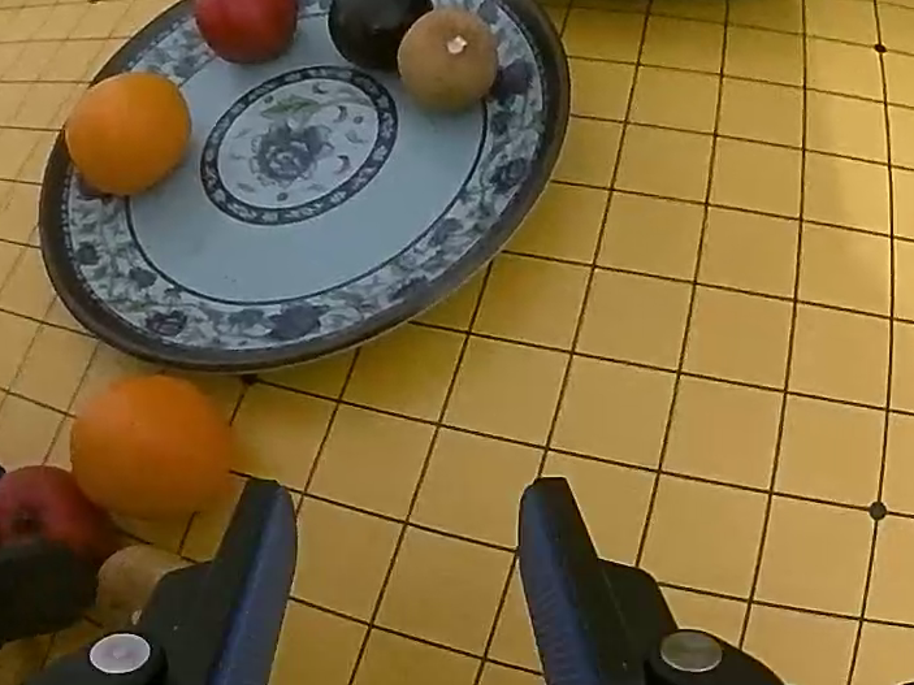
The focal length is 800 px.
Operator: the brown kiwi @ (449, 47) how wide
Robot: I'd estimate 2.6 centimeters.
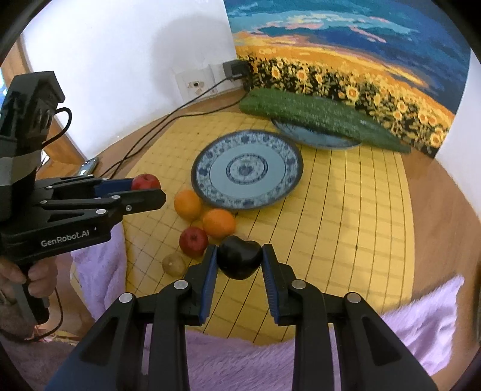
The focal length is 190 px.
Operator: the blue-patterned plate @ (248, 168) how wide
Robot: I'd estimate 14.7 centimeters.
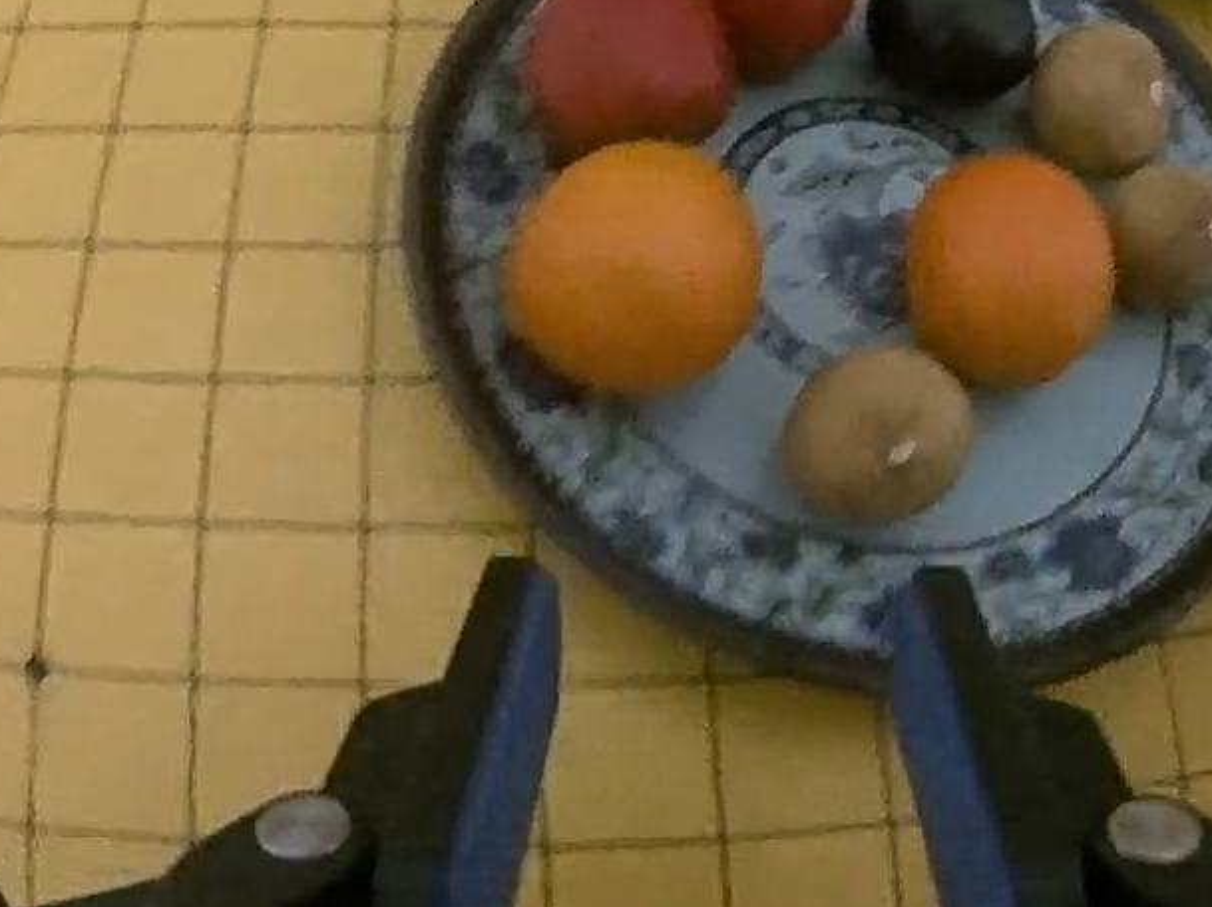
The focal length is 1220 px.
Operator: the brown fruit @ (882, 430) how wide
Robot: I'd estimate 2.4 centimeters.
